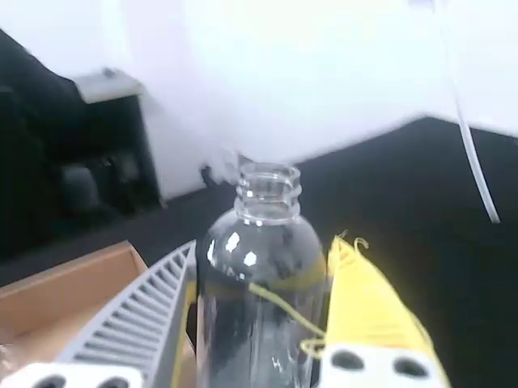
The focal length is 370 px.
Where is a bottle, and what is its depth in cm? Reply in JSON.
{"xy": [261, 242], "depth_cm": 11.3}
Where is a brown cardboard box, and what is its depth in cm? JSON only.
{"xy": [47, 306], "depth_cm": 33.0}
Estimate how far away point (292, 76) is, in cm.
106.2
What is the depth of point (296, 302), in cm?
11.3
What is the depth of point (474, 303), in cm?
34.0
